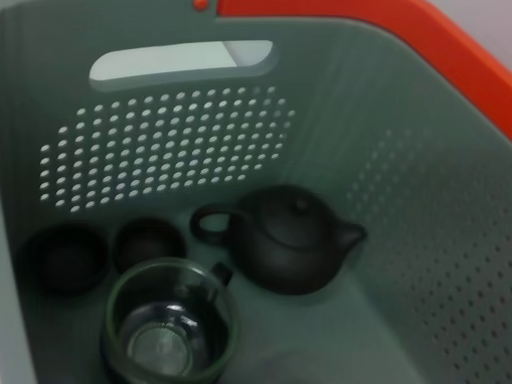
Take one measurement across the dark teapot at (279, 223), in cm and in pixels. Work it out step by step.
Real size ≈ 7.0 cm
Edges: (245, 274), (304, 189)
Size in the image = √((304 − 245)² + (274 − 189)²) = 103 px
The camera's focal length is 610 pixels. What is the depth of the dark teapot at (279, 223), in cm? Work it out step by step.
Distance from the camera = focal length × real size ÷ size in the image = 610 × 7.0 ÷ 103 = 41.5 cm
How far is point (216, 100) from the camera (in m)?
0.373
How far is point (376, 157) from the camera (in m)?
0.390
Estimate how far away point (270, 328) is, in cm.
39.4
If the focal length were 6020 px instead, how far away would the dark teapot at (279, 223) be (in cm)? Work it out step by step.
Distance from the camera = focal length × real size ÷ size in the image = 6020 × 7.0 ÷ 103 = 409.1 cm
